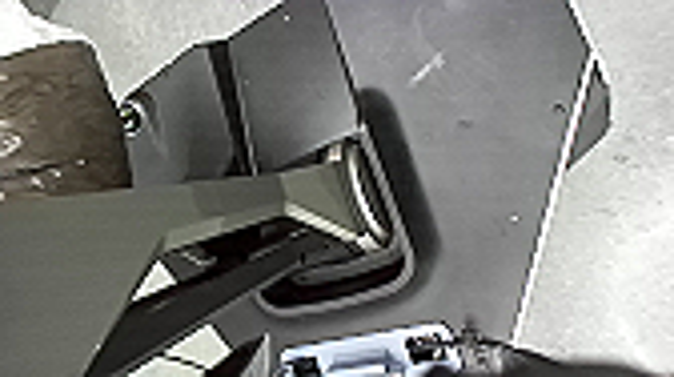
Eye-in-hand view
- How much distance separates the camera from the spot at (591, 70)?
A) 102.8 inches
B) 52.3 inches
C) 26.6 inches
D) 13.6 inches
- D) 13.6 inches
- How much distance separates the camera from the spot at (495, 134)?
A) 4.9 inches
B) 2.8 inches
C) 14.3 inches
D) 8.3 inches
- C) 14.3 inches
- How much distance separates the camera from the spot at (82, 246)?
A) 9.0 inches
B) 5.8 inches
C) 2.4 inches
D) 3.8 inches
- B) 5.8 inches
